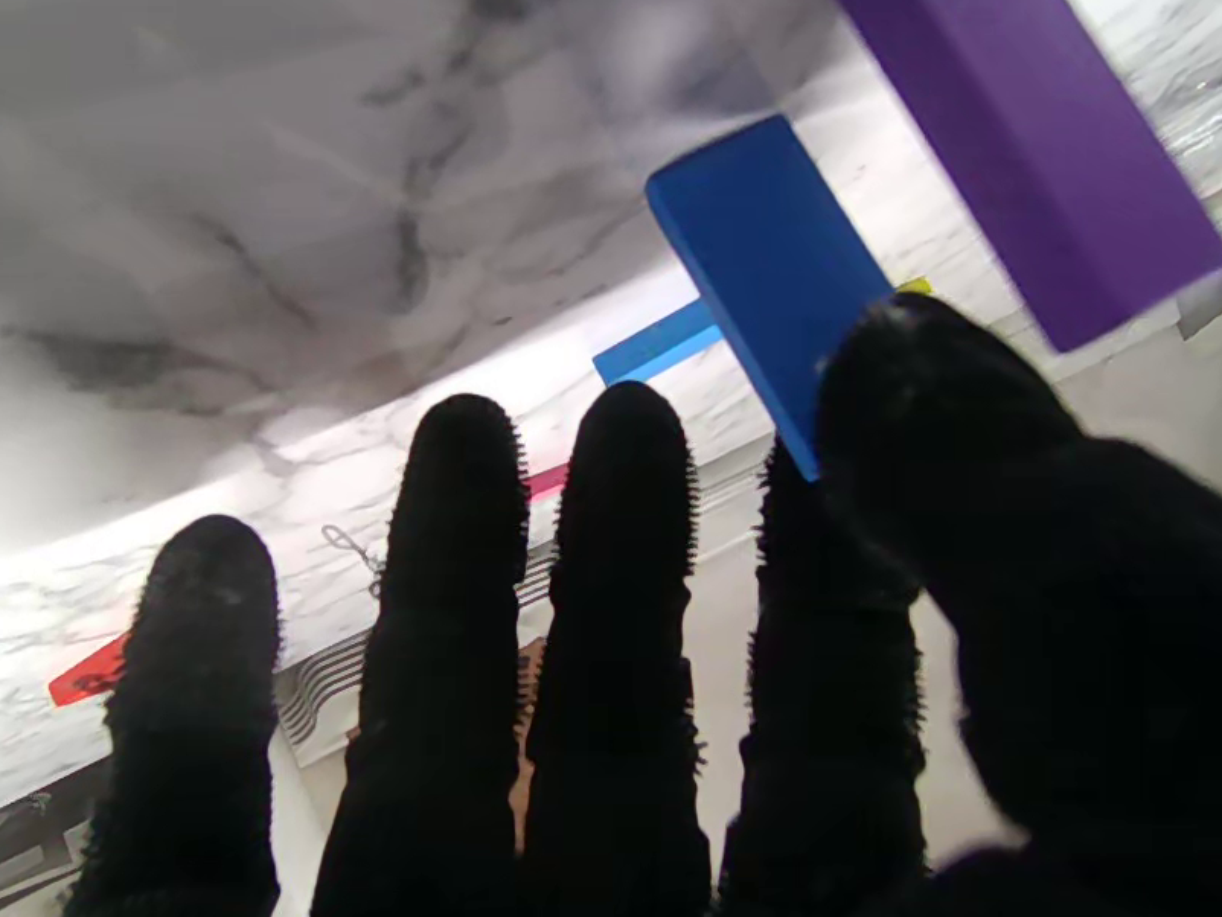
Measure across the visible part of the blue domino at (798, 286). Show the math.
Real size: about 1.9 cm
Edge pixels: (721, 333), (866, 246)
Size in pixels = sqrt((866 - 721)^2 + (333 - 246)^2) = 169 px
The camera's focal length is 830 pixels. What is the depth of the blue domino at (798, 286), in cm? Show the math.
Depth = focal length * real size / size in pixels = 830 * 1.9 / 169 = 9.3 cm
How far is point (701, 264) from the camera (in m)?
0.094
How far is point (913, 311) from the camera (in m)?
0.072
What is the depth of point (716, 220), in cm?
9.5
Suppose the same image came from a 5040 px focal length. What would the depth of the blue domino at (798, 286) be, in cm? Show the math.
Depth = focal length * real size / size in pixels = 5040 * 1.9 / 169 = 56.7 cm
